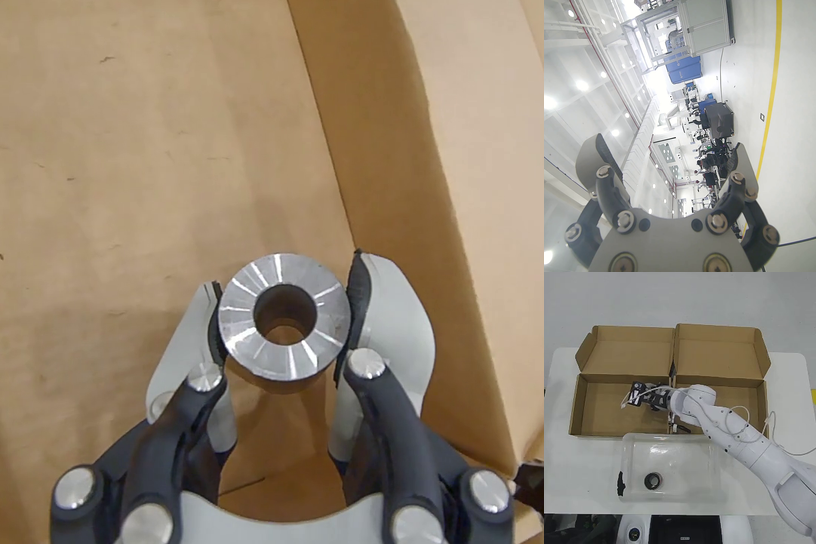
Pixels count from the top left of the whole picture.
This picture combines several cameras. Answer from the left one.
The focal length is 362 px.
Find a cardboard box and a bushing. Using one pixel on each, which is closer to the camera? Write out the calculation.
Cardboard box: at (55, 127), depth ~ 15.1 cm
Bushing: at (235, 323), depth ~ 10.7 cm
Depths: 10.7 < 15.1
Closer: bushing
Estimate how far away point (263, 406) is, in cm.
16.4
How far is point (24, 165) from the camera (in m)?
0.147
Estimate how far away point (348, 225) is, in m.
0.180
